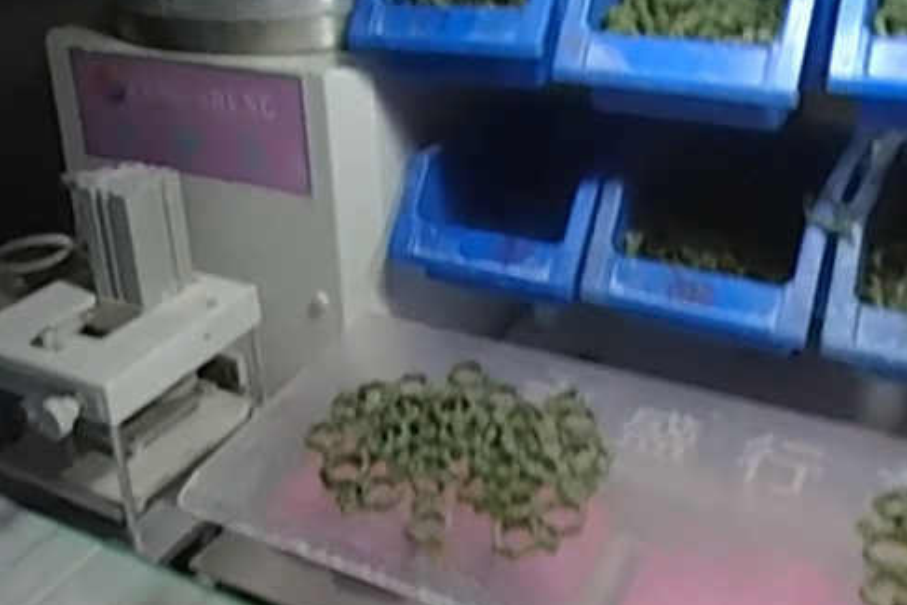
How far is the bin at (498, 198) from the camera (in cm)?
68.5
